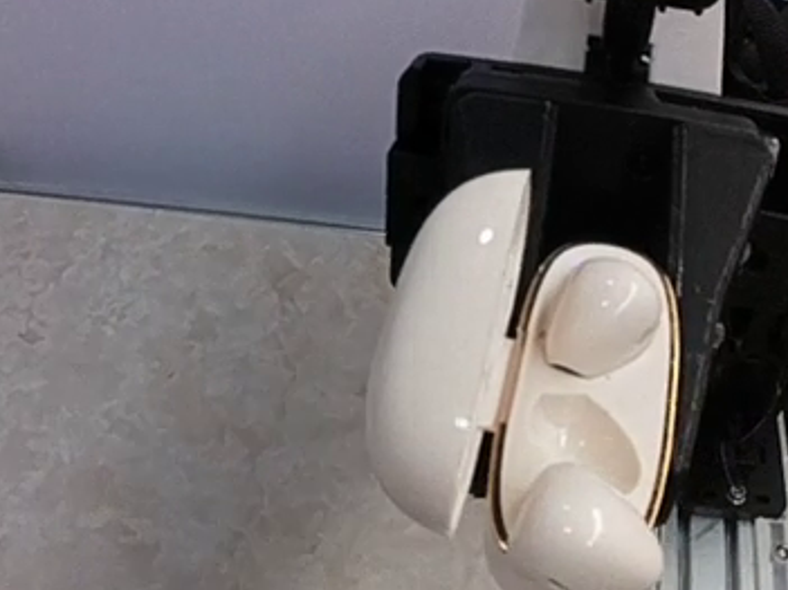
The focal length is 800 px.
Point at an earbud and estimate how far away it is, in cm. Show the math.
Position in the image: (607, 312)
Opposite edges: (569, 370), (638, 267)
Span in the image = sqrt((638 - 569)^2 + (370 - 267)^2) = 124 px
Real span ≈ 1.6 cm
Depth = focal length * real span / span in the image = 800 * 1.6 / 124 = 10.3 cm
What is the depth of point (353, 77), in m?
0.661
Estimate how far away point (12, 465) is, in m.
0.489
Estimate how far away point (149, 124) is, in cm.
75.0
